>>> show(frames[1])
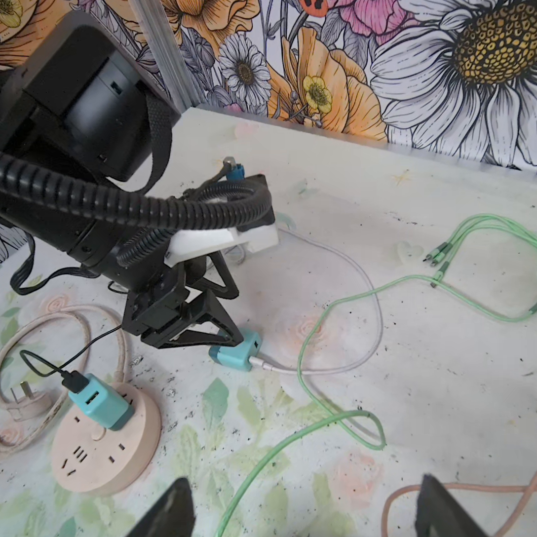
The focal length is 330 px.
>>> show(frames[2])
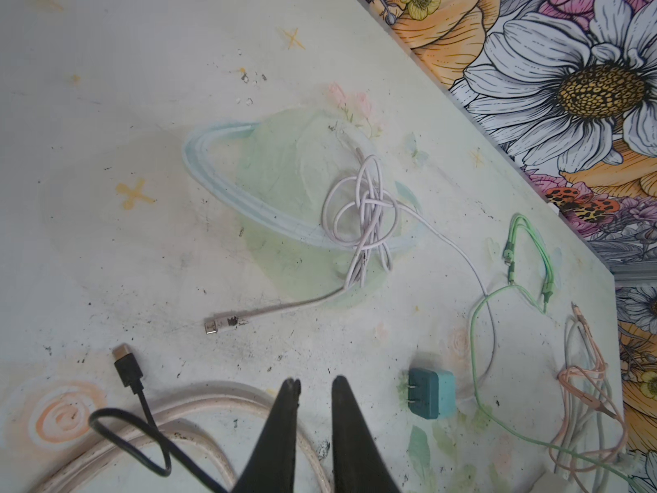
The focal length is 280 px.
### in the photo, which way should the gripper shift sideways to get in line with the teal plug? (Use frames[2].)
right

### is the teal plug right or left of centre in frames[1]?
left

